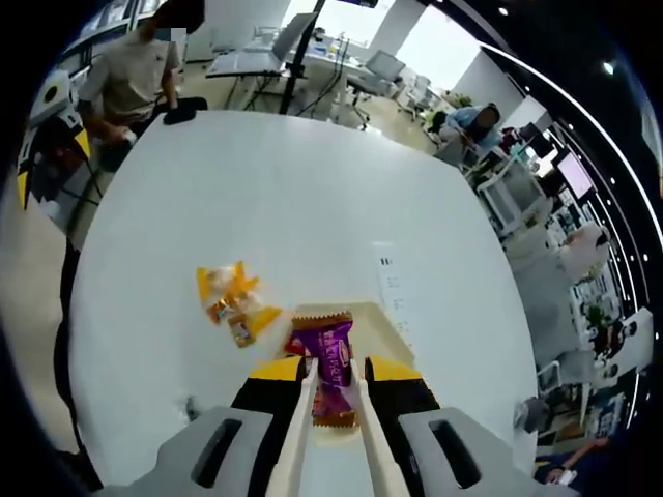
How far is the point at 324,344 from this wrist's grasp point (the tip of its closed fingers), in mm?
18

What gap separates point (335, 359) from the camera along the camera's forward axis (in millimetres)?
121

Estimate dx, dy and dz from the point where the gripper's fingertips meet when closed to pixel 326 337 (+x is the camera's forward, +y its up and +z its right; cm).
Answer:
(0.2, 0.4, -1.7)

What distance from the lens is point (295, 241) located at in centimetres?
36.0

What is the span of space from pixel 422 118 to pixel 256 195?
13.714ft

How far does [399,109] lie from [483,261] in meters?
4.057

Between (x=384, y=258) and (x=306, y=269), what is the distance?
15.7cm

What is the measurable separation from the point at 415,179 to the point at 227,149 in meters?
0.528

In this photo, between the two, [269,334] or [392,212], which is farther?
[392,212]

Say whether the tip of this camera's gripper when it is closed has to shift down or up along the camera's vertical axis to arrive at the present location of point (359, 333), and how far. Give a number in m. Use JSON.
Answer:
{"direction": "down", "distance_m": 0.064}

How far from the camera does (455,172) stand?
0.800 m

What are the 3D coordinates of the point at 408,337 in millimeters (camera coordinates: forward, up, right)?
(346, -143, 127)

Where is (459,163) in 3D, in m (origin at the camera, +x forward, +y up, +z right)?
(1.791, 0.909, 1.231)

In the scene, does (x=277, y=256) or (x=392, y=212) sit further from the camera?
(x=392, y=212)

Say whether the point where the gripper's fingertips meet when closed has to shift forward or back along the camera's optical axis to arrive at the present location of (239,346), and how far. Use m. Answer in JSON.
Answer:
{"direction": "forward", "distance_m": 0.123}

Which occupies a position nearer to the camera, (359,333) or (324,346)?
(324,346)

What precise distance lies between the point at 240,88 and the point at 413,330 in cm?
248.9

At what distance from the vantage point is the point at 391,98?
3550mm

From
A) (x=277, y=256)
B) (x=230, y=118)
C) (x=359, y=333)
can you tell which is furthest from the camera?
(x=230, y=118)

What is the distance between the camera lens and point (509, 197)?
1312 mm

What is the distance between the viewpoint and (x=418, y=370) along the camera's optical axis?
321 millimetres

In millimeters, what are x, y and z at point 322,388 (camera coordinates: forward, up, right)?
(115, -81, -8)

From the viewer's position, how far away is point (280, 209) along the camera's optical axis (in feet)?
1.249

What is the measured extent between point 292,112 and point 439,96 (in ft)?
8.802

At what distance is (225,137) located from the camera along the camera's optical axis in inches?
16.91

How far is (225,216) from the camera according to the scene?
1.098 feet

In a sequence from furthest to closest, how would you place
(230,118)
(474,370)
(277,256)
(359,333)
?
(230,118) → (474,370) → (277,256) → (359,333)
